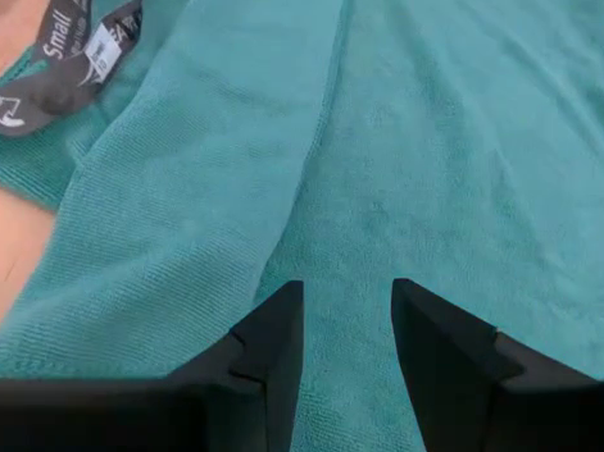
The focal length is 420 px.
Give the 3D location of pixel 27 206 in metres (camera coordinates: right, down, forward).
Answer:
(-0.101, -0.007, 0.155)

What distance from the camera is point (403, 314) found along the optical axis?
3.71 inches

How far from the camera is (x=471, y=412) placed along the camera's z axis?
0.211ft

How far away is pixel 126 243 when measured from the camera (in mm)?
142

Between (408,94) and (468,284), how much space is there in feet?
0.343

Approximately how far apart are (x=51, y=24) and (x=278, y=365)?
0.553 feet

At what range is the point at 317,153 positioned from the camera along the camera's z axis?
7.58 inches

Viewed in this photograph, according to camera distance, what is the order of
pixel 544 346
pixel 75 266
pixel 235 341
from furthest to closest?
1. pixel 544 346
2. pixel 75 266
3. pixel 235 341

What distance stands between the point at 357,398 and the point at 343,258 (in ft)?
0.184

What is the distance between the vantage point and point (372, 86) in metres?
0.216

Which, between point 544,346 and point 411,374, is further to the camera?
point 544,346

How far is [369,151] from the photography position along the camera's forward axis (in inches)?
7.89

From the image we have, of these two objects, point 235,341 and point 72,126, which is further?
point 72,126

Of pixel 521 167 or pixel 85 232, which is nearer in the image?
pixel 85 232

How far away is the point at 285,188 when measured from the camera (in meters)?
0.172

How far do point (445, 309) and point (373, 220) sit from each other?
105 millimetres

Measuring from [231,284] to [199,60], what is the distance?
10.0cm

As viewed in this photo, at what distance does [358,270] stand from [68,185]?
11.4 cm

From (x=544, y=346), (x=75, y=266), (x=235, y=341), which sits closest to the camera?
(x=235, y=341)

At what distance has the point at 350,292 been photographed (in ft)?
0.565

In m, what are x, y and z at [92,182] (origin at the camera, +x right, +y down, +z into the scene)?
(-0.072, -0.015, 0.146)

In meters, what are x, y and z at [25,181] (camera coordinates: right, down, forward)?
(-0.099, -0.016, 0.151)

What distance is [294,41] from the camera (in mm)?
206
